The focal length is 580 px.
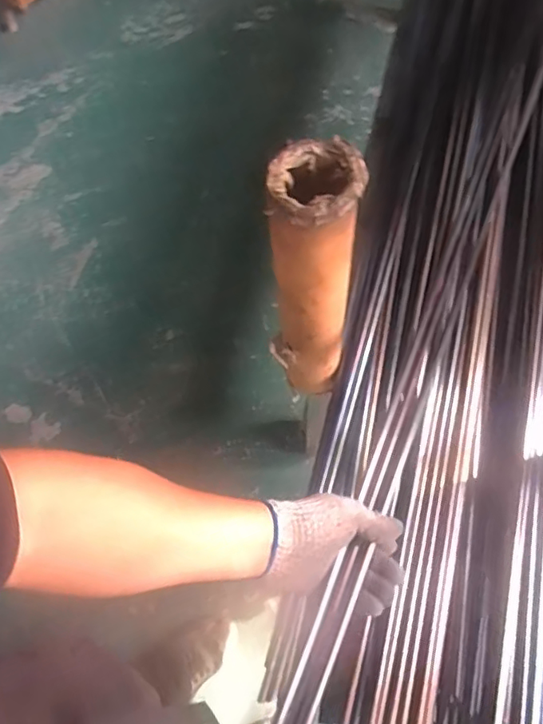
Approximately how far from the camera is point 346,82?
2.02 m

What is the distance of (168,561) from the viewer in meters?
0.47

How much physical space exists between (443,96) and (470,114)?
0.07 metres

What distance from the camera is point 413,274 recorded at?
100.5 cm

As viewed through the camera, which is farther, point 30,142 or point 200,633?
point 30,142

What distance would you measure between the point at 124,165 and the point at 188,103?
0.33 m

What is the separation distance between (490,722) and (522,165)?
88.0cm

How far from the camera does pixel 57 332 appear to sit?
67.63 inches

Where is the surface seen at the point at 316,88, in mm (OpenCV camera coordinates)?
(160, -970, 2044)

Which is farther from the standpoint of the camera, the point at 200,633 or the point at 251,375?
the point at 251,375

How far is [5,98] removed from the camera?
6.845 feet

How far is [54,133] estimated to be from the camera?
197.4 centimetres

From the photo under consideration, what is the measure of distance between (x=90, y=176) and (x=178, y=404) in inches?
34.99

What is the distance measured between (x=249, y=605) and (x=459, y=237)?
3.183 feet

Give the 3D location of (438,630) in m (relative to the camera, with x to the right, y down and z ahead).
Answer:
(0.222, 0.355, 0.765)

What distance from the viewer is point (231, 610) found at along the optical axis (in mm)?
1380

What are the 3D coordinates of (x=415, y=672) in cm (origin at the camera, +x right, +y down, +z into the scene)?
(18.5, 39.9, 74.1)

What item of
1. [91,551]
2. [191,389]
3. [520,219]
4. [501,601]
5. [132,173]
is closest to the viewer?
[91,551]

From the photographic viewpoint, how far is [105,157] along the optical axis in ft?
6.43

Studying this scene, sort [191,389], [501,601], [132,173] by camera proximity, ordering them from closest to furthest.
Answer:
[501,601] → [191,389] → [132,173]

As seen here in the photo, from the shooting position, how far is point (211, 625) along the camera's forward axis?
1.34 meters

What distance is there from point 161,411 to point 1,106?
1.36m

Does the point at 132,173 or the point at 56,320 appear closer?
the point at 56,320
